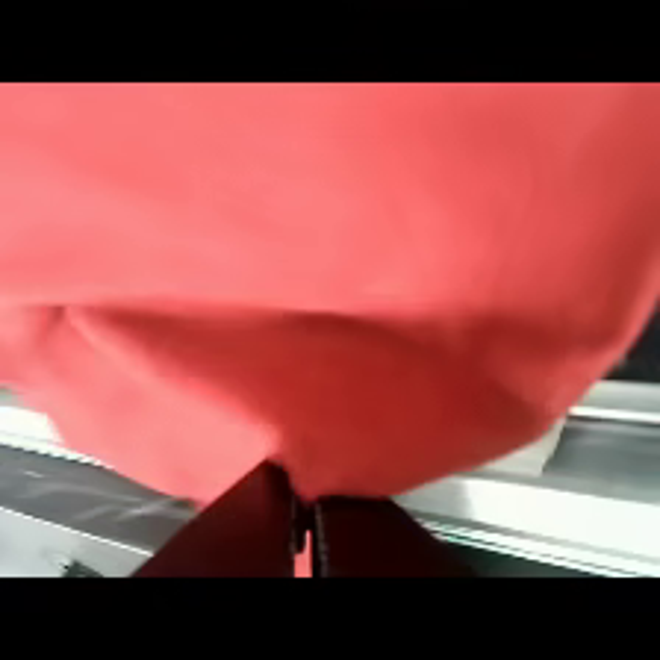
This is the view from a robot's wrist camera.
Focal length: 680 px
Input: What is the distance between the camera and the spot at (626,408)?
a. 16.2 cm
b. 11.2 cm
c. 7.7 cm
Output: a. 16.2 cm
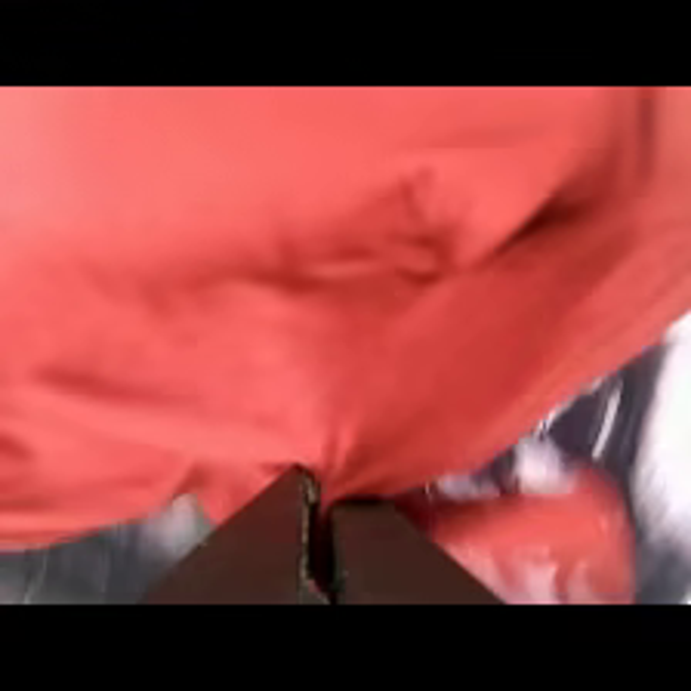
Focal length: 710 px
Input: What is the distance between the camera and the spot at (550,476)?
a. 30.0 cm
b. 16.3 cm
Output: a. 30.0 cm
